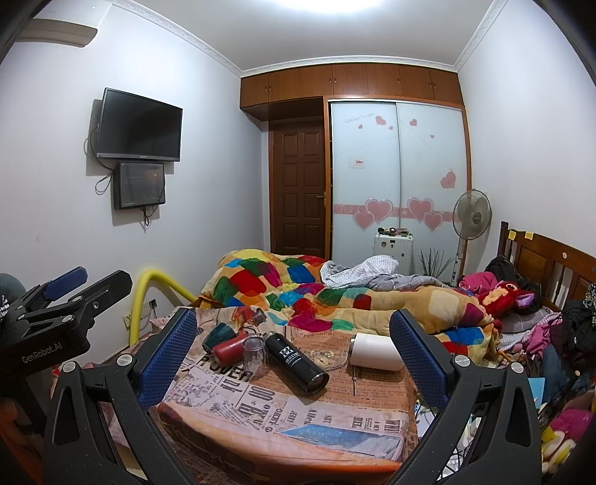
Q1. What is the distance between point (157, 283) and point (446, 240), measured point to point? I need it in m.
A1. 2.69 metres.

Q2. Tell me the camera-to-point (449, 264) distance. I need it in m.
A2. 2.02 metres.

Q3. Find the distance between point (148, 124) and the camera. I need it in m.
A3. 1.16 metres.

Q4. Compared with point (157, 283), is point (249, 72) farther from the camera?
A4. Yes.

